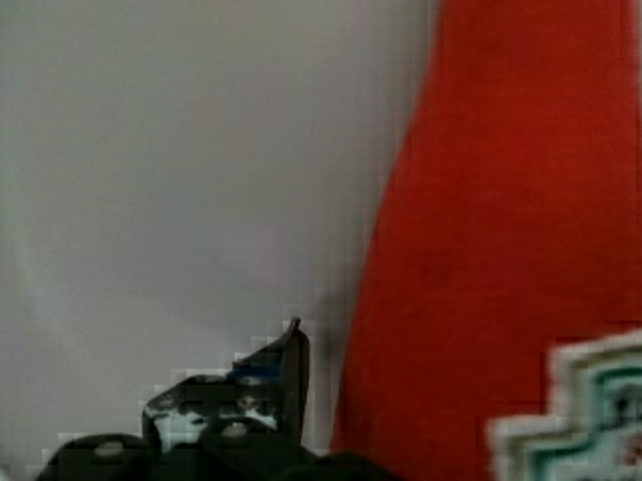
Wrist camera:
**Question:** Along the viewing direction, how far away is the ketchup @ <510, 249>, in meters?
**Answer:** about 0.144 meters

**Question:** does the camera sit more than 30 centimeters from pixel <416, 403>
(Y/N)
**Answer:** N

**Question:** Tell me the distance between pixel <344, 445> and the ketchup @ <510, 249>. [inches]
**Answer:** about 2.6 inches

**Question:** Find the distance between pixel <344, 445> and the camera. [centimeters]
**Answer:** about 16.3 centimeters

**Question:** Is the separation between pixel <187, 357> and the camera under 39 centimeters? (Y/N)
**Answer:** Y

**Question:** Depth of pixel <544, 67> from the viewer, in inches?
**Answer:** about 5.8 inches

